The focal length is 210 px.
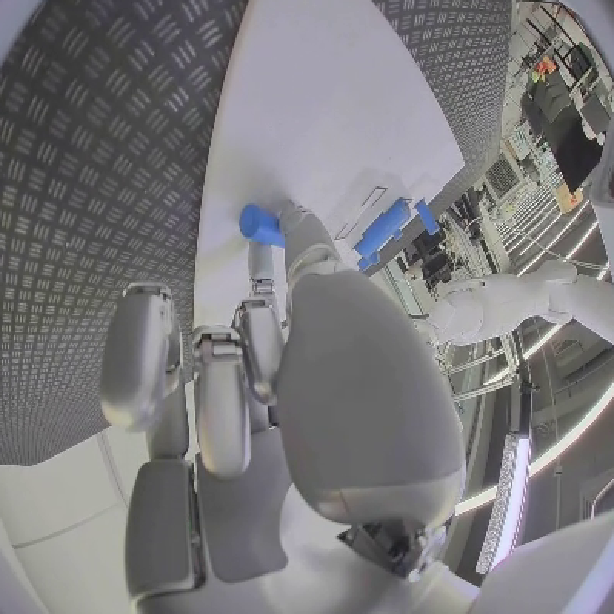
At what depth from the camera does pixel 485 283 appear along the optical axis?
0.332 metres

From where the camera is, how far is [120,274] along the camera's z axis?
80mm

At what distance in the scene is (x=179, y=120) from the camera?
50 mm

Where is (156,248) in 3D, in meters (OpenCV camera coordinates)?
(-0.075, -0.023, 0.086)

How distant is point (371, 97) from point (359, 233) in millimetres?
114

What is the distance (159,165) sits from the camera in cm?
5.7

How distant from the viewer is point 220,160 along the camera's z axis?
0.228ft

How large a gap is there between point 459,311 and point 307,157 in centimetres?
39.6

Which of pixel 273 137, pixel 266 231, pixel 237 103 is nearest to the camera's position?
pixel 237 103

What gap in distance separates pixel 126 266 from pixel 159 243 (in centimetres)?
2.0

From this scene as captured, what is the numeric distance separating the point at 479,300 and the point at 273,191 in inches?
16.94

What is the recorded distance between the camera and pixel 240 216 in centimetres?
10.3

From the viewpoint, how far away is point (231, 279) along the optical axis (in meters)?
0.151

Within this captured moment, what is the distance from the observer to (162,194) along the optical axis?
67 millimetres

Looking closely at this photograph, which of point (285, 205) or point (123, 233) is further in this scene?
point (285, 205)

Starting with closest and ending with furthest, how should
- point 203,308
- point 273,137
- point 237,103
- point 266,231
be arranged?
point 237,103 → point 273,137 → point 266,231 → point 203,308

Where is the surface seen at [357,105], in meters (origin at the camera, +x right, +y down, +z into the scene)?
(0.026, -0.080, 0.082)

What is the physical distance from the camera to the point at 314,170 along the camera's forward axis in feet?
0.354

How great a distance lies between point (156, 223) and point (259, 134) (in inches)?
2.17

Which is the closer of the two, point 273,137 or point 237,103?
point 237,103

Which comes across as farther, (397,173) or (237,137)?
(397,173)

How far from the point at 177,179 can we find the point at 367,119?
0.098 m

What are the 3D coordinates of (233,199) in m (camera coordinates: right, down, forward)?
(-0.035, -0.041, 0.090)
